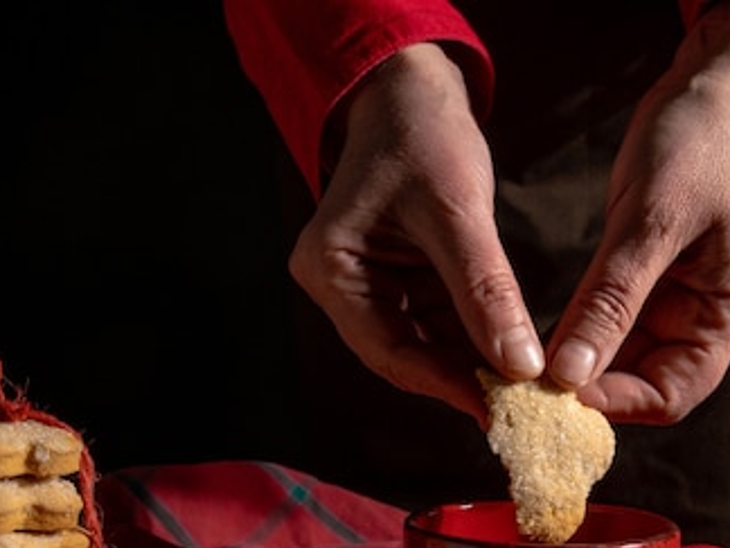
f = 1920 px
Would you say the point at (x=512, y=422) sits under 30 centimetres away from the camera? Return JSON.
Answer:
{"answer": false}
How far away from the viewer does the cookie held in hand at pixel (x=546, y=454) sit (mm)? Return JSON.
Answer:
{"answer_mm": 664}
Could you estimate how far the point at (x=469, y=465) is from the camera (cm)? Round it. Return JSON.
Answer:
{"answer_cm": 95}
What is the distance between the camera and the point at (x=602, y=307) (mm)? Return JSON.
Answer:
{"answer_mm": 660}
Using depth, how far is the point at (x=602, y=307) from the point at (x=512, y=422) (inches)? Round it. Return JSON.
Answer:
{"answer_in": 2}
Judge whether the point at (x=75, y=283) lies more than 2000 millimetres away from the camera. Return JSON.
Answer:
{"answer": false}
